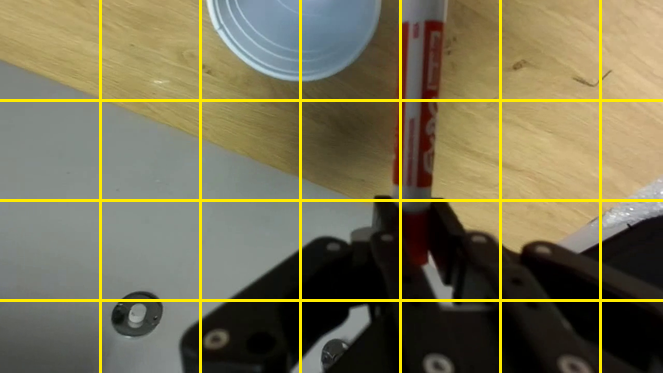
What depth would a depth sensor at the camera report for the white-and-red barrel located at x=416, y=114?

~5.7 inches

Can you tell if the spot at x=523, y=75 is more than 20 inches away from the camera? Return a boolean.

false

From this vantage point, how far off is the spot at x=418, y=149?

~5.8 inches

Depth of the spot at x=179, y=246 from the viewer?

~27.9 inches

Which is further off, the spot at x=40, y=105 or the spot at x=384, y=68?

the spot at x=40, y=105

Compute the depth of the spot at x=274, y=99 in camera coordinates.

~15.8 inches

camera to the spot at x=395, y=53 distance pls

~14.1 inches

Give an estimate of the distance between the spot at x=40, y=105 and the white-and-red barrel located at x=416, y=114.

~27.7 inches

